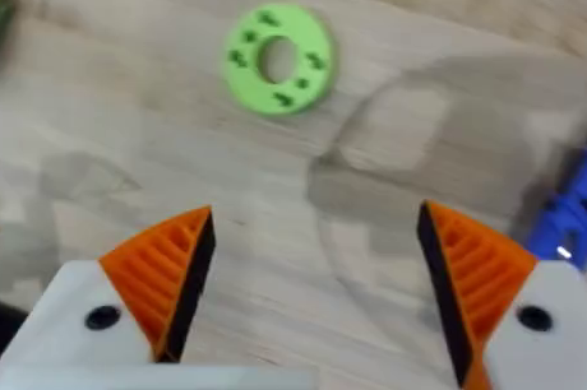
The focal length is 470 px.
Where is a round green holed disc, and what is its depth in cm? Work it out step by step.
Position in the image: (274, 21)
Endpoints: (223, 59), (333, 59)
Size in pixels = 333 - 223 = 110 px
Real size: about 9.0 cm
Distance = focal length * real size / size in pixels = 470 * 9.0 / 110 = 38.5 cm
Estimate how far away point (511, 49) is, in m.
0.36
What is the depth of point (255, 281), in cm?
43.6
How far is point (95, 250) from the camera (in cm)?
46.4
